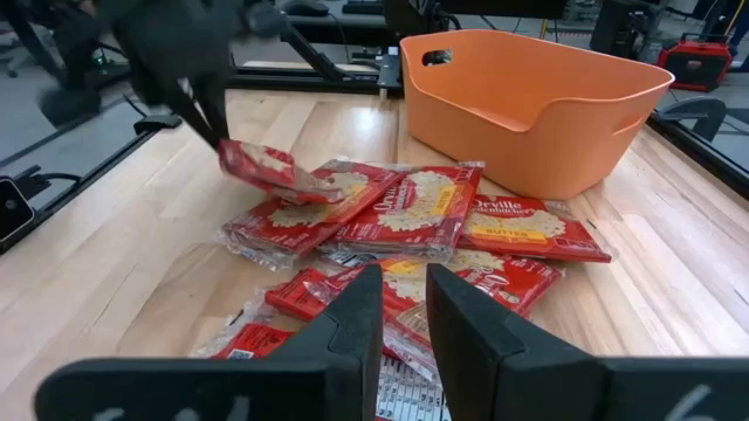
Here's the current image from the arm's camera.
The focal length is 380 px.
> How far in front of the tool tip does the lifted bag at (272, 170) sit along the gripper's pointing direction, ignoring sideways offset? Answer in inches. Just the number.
8.1
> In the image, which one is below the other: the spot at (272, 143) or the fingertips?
the fingertips
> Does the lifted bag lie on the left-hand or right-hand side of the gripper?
left
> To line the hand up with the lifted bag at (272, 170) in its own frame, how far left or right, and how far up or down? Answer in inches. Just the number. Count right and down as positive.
[-3.7, 0.8]
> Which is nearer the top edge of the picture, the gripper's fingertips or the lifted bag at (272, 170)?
the lifted bag at (272, 170)
